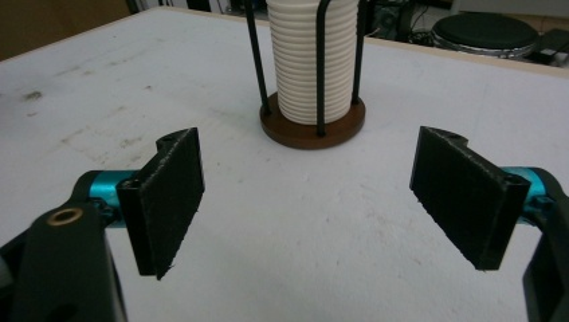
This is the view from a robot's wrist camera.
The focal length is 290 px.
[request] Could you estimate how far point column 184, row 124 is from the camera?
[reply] 311 mm
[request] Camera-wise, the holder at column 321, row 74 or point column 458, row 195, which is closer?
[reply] point column 458, row 195
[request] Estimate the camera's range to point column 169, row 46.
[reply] 483 mm
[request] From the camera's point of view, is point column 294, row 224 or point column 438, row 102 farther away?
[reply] point column 438, row 102
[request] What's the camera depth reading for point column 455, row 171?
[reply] 87 mm
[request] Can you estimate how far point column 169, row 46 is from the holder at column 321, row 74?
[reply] 362 mm
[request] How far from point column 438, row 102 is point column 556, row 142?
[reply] 103 mm
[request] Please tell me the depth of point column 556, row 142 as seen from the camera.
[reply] 251 mm
